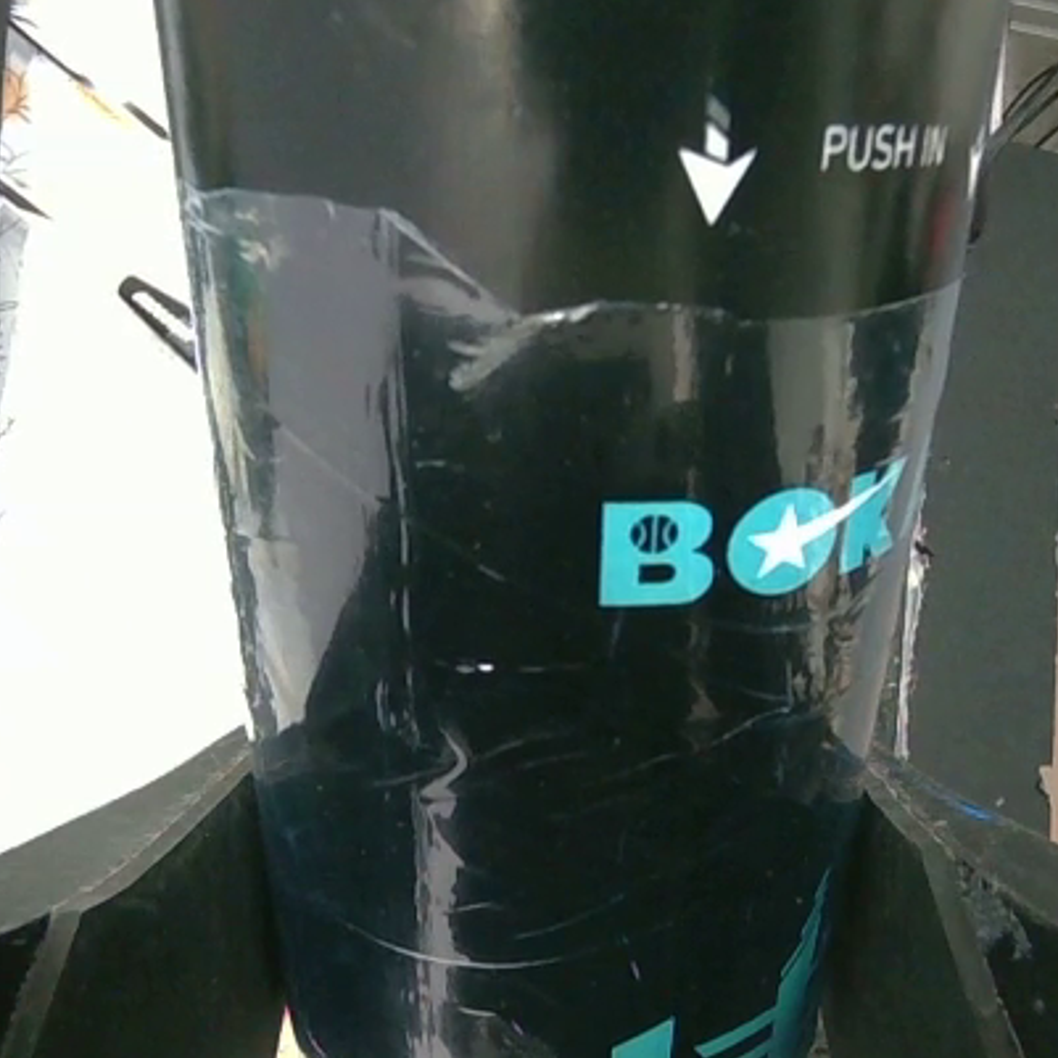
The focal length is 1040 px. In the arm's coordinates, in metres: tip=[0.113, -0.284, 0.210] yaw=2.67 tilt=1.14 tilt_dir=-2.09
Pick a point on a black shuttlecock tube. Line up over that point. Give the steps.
Black shuttlecock tube: pixel (576, 246)
Spot straight below the gripper: (555, 723)
Offset right in the image ≈ -0.009 m, ignoring height (the point only appears right of the landing spot because of the viewpoint)
Offset up in the image ≈ 0.012 m
Image right, in the arm's axes = (cos(yaw), sin(yaw)) = (cos(2.67), sin(2.67)) = (-0.891, 0.454)
Image up, in the arm's axes = (-sin(yaw), cos(yaw)) = (-0.454, -0.891)
Move = offset right × image right + offset up × image up = -0.009 × (-0.891, 0.454) + 0.012 × (-0.454, -0.891) = (0.003, -0.015) m
Goal = tip + move = (0.113, -0.284) + (0.003, -0.015) = (0.116, -0.299) m
Length of the move = √(0.003² + (-0.015)²) = 0.015 m
Lined up before the move (within 0.02 m)? 0.015 < 0.02, so yes
